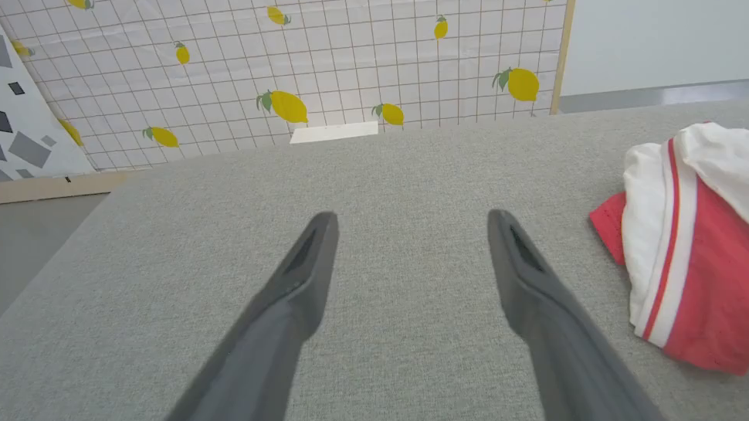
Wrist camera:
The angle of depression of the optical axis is 40°.
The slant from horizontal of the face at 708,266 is 42°.
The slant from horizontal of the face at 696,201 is 14°.
